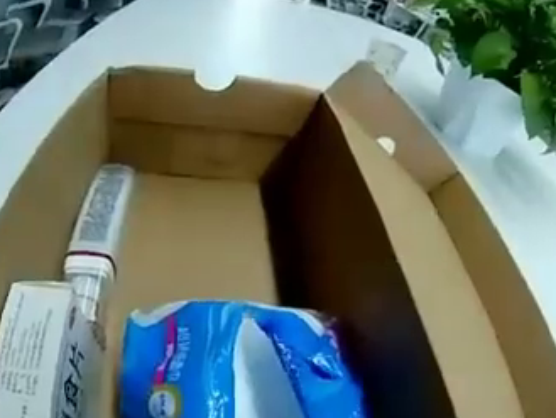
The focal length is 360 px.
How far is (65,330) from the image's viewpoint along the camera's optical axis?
103 millimetres

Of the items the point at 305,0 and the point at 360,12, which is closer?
the point at 305,0

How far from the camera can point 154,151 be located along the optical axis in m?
0.252

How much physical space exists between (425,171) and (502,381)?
193mm

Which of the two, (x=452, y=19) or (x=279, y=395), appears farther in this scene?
(x=452, y=19)

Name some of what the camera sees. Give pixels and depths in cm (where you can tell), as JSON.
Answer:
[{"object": "plant", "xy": [519, 41], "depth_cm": 35.9}, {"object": "box", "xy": [490, 388]}, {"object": "blue pack", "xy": [230, 371], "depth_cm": 10.9}]

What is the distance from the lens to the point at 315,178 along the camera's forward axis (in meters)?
0.220

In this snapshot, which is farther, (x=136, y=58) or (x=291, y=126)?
(x=136, y=58)

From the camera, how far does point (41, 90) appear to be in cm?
34.6

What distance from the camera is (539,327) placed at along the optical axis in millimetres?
187

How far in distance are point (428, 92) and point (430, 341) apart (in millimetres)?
727

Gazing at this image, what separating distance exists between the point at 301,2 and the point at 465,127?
1.114m

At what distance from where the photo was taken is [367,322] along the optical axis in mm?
140

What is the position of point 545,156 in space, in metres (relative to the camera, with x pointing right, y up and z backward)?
(0.670, 0.164, -0.725)

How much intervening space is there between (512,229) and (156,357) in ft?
1.358

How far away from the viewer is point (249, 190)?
0.281m

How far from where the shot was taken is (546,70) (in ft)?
1.171

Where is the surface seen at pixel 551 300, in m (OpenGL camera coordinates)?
(0.288, -0.087, -0.287)
